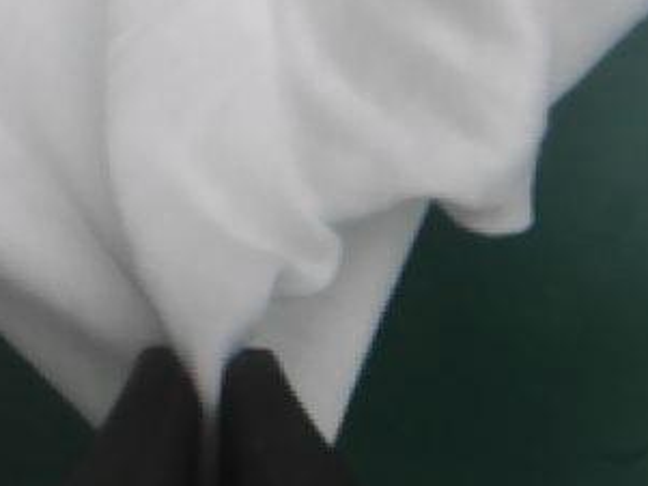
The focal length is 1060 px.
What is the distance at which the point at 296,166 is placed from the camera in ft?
0.463

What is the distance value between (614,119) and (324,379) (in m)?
0.056

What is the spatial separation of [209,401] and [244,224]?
3.6 cm

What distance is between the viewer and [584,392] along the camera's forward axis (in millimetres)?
164

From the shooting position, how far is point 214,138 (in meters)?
0.141

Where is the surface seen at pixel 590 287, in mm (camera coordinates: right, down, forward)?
(38, 6, 162)

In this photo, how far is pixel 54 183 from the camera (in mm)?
148

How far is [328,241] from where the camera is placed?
5.52 inches

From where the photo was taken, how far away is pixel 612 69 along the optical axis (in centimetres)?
15.8

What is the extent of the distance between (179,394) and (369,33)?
5.9 cm

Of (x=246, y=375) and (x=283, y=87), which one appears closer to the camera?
(x=246, y=375)

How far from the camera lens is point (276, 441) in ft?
0.320

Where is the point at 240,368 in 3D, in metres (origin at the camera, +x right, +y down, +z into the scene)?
(-0.009, 0.013, 0.113)

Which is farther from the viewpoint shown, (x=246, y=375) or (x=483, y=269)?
(x=483, y=269)

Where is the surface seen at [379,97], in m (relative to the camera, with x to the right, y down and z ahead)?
(0.007, -0.019, 0.141)

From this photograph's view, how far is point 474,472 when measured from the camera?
0.550ft

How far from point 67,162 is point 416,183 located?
0.049 m

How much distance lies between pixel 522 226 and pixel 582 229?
0.012 m

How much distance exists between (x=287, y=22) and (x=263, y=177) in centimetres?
2.2

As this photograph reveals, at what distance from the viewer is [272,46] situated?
144mm
